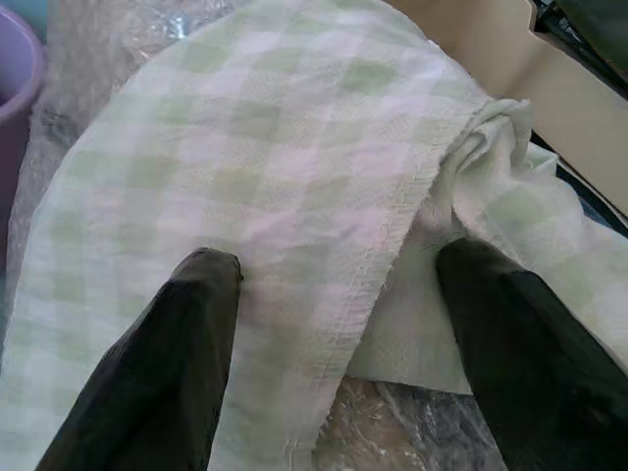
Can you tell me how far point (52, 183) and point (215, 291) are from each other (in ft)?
0.295

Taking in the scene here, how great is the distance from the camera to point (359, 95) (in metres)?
0.110

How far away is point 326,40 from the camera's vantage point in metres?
0.119

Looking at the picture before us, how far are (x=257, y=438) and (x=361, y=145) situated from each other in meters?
0.078

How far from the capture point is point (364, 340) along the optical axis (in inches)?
4.00

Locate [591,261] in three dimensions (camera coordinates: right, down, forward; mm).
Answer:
(69, 7, 98)

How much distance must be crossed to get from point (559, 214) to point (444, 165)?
0.110 ft

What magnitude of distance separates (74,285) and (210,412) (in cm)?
7.7

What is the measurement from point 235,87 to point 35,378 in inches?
4.38

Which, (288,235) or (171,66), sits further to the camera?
(171,66)

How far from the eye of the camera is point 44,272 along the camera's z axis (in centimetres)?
12.5

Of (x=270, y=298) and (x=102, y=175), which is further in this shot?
(x=102, y=175)

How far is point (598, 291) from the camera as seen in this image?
0.097 metres

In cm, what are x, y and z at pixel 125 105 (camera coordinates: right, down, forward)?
(-6.0, -4.0, 12.5)

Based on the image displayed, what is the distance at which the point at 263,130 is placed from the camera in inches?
4.41

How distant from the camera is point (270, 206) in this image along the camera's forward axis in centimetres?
10.4

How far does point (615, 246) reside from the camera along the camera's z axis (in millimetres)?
105

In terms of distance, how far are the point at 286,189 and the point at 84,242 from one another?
0.219ft

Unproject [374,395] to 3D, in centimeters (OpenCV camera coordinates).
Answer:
(1.6, 4.5, 10.8)

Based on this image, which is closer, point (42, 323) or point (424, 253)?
point (424, 253)

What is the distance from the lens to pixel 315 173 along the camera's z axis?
103 millimetres
